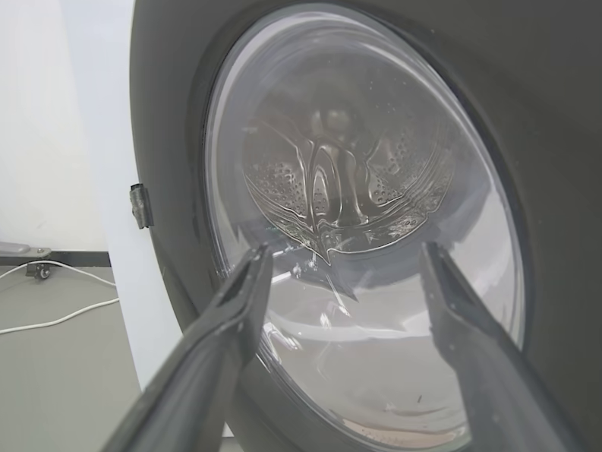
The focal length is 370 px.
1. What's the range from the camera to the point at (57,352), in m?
0.87 m
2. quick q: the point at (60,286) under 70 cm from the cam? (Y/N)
N
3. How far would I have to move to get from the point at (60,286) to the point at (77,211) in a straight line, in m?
0.21 m
